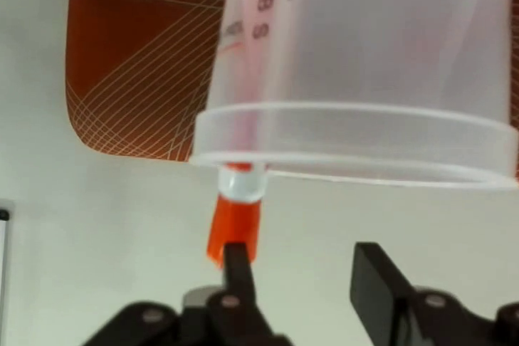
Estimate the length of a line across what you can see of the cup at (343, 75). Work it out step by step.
Actual size: about 7.2 cm
Edge pixels: (212, 75), (510, 75)
Size in pixels = 510 - 212 = 298 px
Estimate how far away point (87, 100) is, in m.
0.885
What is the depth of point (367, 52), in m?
0.114
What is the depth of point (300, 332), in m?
1.035
